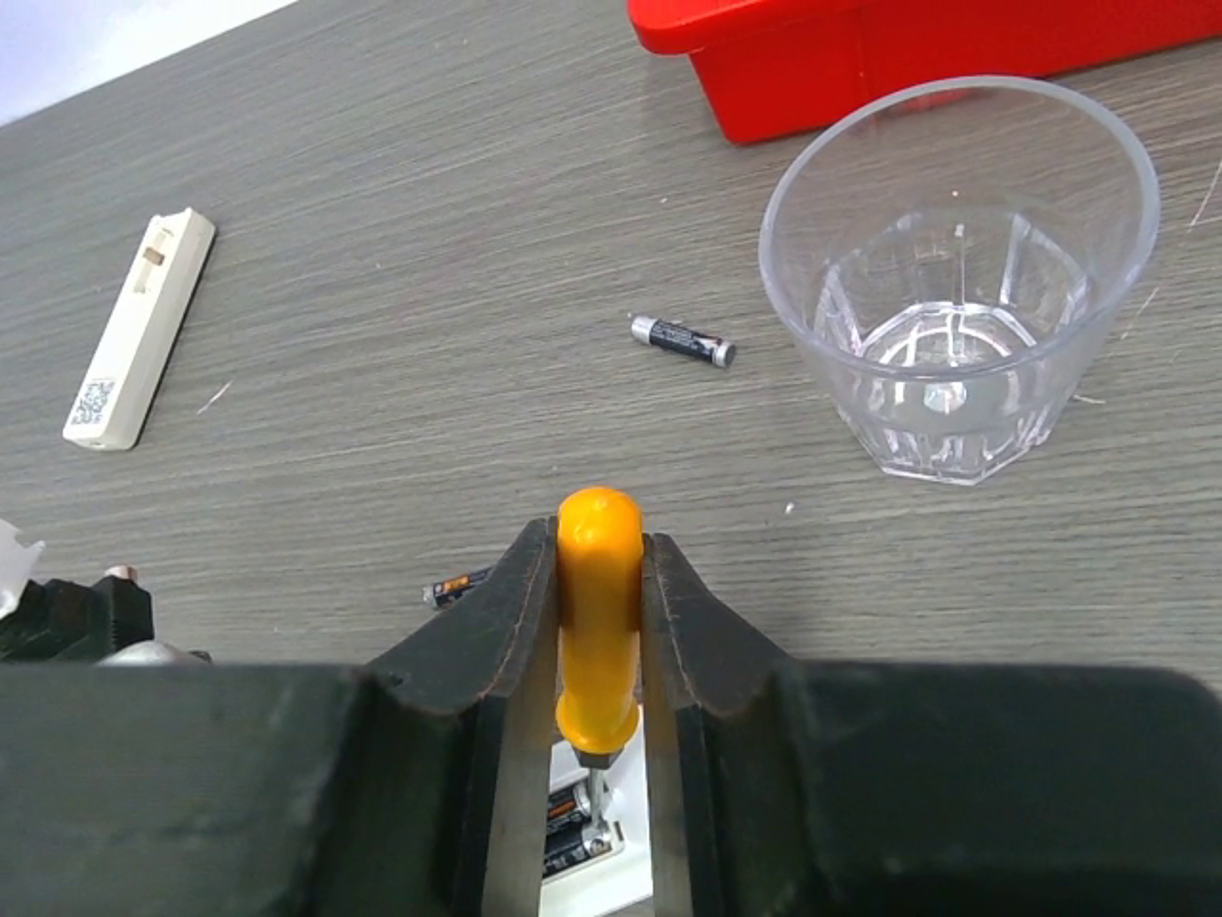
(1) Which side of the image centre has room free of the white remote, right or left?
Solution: Right
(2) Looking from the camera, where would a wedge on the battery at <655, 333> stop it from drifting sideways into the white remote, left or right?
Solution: Left
